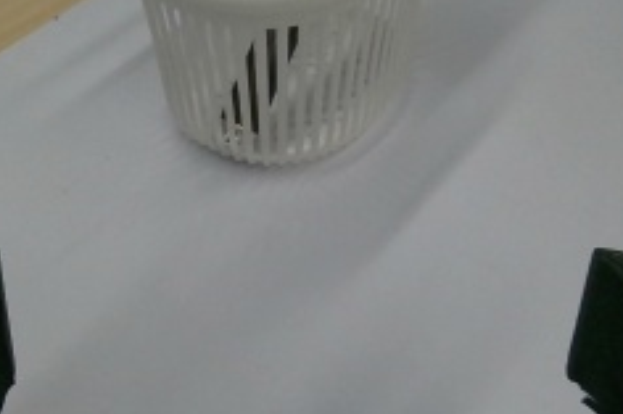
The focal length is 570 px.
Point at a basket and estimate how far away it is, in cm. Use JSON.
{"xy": [281, 61], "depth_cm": 19.9}
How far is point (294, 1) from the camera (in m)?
0.179
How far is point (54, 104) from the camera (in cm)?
29.6
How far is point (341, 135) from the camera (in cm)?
25.4
